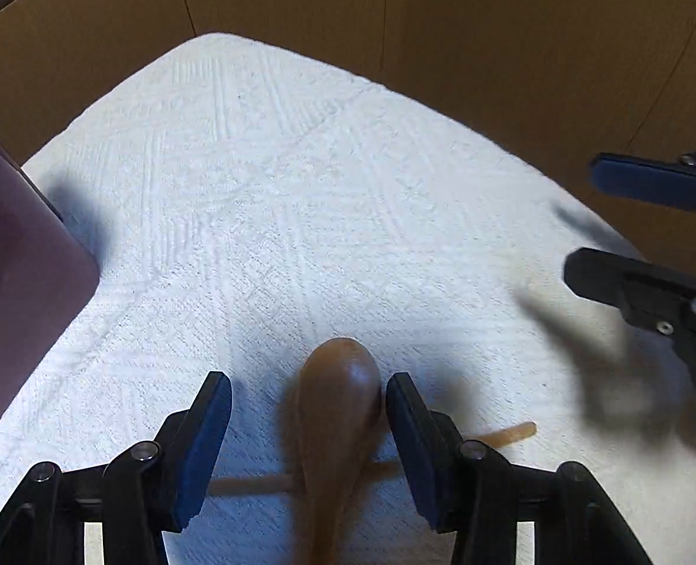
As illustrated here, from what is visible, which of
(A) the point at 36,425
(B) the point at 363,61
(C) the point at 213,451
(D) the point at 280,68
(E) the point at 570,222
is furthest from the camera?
(B) the point at 363,61

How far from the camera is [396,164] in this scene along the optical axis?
17.9 centimetres

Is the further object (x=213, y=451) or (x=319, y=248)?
(x=319, y=248)

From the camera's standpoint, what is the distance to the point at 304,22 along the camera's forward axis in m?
0.537

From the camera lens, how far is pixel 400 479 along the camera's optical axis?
0.387 feet

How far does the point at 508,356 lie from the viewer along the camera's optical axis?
0.456 ft

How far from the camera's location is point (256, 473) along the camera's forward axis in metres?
0.117

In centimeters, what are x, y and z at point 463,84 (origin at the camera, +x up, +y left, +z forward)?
(38.5, -23.5, 61.6)

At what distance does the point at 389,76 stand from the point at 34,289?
82.5 cm

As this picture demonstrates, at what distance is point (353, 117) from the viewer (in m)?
0.193

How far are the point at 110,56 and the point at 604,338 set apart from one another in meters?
0.692

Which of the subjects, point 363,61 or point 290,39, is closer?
point 290,39

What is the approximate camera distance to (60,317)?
12.8 cm

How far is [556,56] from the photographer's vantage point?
1.371 feet

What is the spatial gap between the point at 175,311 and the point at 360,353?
0.080m

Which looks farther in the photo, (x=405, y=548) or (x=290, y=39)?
(x=290, y=39)

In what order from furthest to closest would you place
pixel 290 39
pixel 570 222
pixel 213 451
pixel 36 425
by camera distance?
1. pixel 290 39
2. pixel 570 222
3. pixel 36 425
4. pixel 213 451

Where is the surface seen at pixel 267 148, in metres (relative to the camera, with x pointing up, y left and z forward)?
(0.072, 0.042, 0.181)

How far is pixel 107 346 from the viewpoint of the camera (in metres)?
0.133

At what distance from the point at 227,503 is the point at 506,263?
154 millimetres

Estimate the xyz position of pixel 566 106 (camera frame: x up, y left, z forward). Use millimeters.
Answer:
(282, -362, 465)

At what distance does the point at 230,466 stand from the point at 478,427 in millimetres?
95

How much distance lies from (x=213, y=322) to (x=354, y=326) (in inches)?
2.24
